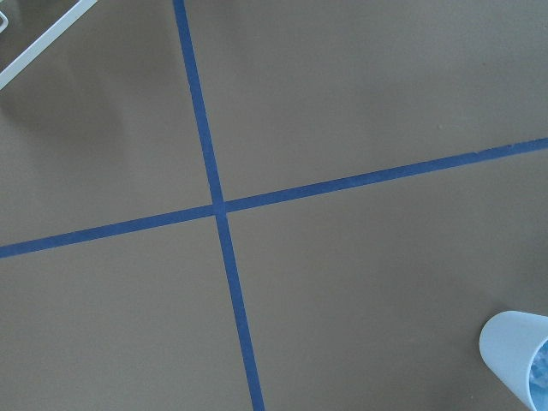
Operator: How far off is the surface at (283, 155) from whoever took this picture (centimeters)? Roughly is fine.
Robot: 35 cm
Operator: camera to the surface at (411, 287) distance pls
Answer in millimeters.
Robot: 355 mm
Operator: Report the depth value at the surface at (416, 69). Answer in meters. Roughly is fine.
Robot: 0.36 m
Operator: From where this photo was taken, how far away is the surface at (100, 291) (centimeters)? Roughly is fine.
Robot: 35 cm
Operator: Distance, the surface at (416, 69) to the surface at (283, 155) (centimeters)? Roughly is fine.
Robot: 14 cm
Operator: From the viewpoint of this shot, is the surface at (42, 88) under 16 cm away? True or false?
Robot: false
